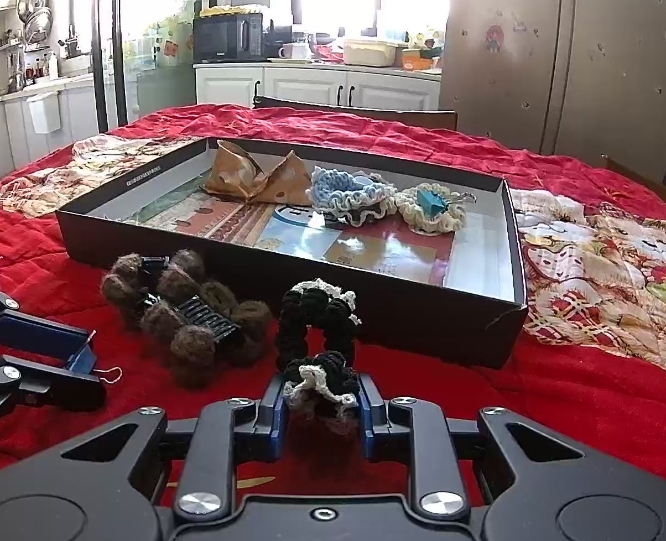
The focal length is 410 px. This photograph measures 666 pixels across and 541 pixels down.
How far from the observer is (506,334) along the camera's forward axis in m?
0.186

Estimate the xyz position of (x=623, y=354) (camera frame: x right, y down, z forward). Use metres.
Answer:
(0.182, 0.051, 0.207)

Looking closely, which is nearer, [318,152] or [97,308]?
[97,308]

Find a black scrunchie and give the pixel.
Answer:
[319, 333]

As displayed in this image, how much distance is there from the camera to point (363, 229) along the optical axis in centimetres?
31.8

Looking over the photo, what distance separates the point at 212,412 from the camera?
0.085 m

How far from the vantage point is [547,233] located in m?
0.344

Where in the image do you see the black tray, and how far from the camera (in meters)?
(514,244), 0.250 meters

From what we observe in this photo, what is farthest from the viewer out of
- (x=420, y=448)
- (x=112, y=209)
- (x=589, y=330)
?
(x=112, y=209)

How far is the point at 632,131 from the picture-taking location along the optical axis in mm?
1105

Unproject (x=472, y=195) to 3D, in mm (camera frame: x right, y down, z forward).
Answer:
(117, -63, 328)

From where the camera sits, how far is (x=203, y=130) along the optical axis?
0.607 m

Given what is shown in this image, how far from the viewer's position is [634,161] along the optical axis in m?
1.145

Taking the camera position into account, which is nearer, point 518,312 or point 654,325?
point 518,312

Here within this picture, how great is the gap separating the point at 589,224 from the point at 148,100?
7.356 feet

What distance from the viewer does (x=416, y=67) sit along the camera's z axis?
1756mm

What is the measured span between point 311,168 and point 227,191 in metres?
0.092

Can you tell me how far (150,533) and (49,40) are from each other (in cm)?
436.5

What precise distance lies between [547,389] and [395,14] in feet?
7.465
